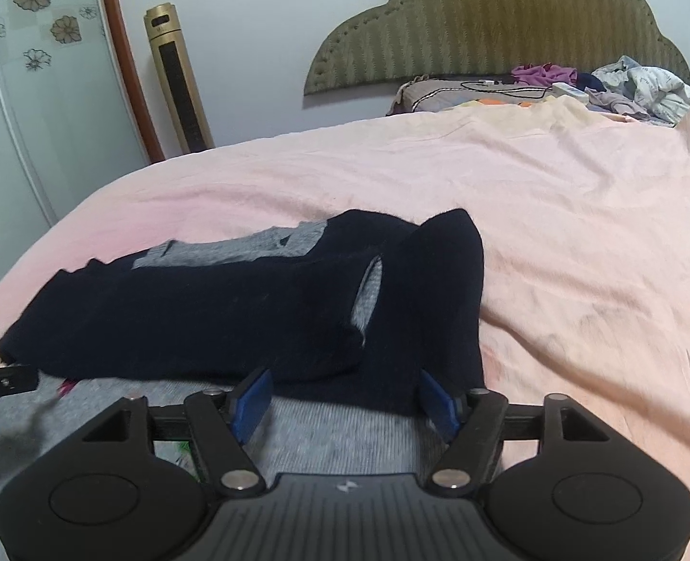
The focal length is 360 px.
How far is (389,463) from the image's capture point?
0.139 metres

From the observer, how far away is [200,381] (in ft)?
0.648

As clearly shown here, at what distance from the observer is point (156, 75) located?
1229 mm

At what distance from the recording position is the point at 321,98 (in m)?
1.325

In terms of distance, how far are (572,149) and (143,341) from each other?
20.23 inches

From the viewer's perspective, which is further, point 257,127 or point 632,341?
point 257,127

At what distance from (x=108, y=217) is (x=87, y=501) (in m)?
0.600

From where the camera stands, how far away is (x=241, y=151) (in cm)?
62.3

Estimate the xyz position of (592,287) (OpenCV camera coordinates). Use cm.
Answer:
(16.0, 0.3, 19.3)

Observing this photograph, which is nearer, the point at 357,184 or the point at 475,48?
the point at 357,184

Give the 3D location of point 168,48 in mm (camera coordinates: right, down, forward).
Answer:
(-635, -842, 988)

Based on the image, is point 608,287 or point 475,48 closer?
point 608,287

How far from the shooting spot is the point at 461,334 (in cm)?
17.5

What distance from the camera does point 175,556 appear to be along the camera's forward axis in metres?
0.035

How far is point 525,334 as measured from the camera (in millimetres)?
179

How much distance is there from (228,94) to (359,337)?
57.39 inches

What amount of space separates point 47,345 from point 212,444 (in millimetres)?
295

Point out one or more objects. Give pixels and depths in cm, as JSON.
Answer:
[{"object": "navy sleeves", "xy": [427, 293], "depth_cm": 19.9}]
